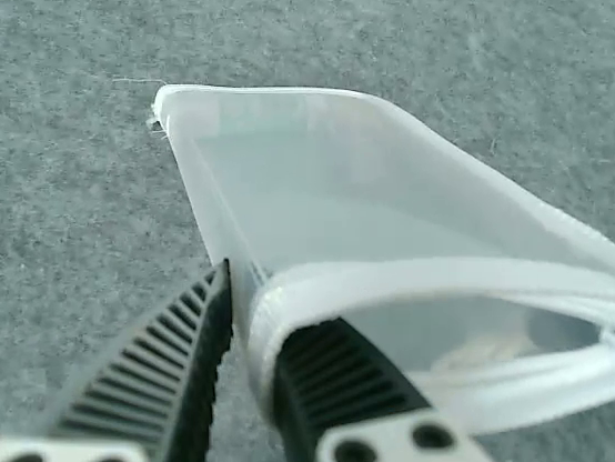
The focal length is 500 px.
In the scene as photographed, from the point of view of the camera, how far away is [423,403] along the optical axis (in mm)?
84

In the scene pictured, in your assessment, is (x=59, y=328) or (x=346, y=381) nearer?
(x=346, y=381)

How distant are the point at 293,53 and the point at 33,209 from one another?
0.633 feet

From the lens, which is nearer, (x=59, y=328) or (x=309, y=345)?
(x=309, y=345)

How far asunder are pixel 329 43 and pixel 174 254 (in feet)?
0.614

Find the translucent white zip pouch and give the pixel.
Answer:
(377, 197)

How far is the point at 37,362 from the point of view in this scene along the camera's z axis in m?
0.245

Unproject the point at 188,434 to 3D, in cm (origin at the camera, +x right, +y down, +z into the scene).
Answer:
(-2.1, 3.6, 8.9)

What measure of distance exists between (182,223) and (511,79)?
0.856 feet

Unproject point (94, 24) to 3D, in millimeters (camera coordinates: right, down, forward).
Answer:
(-136, -132, 315)

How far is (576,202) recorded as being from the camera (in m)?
0.356

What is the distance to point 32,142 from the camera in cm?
28.2

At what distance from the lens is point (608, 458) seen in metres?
0.262

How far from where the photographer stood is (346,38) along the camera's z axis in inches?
14.12

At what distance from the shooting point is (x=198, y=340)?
0.337 ft

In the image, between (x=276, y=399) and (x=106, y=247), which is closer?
(x=276, y=399)

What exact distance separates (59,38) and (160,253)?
15.6 cm

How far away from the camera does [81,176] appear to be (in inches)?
11.11
